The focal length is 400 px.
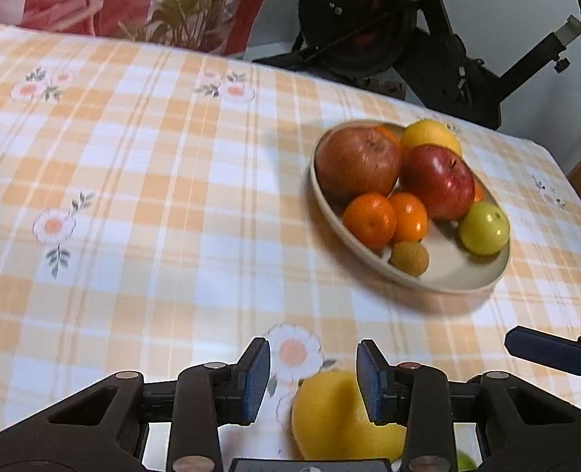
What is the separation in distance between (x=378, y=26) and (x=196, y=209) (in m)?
1.195

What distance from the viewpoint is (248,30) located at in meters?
0.989

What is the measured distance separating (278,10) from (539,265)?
1.438m

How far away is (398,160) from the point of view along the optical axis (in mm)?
302

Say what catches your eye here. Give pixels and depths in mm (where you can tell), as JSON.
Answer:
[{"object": "loose yellow fruit", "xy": [342, 419], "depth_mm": 156}, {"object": "exercise bike", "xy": [401, 14], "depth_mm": 1113}, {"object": "beige plate", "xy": [454, 287]}, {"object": "red apple", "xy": [438, 180], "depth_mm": 299}, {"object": "small brown fruit", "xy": [410, 258], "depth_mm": 280}, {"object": "brownish apple", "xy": [358, 161], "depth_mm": 284}]

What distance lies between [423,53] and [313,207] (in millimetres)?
1124

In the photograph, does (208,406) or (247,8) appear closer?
(208,406)

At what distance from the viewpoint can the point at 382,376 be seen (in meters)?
0.107

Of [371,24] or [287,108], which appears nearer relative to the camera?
[287,108]

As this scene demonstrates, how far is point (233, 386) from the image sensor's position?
0.336 ft

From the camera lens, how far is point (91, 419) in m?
0.081

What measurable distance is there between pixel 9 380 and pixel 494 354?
334 mm

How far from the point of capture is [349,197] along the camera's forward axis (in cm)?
29.8

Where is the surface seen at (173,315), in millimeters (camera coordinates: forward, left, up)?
(227, 70, -47)

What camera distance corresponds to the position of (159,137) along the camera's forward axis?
31.6 centimetres

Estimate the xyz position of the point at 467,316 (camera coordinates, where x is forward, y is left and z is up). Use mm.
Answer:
(294, -141, -63)

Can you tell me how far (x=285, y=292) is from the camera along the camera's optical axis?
0.260 m

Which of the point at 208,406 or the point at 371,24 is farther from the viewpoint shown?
the point at 371,24
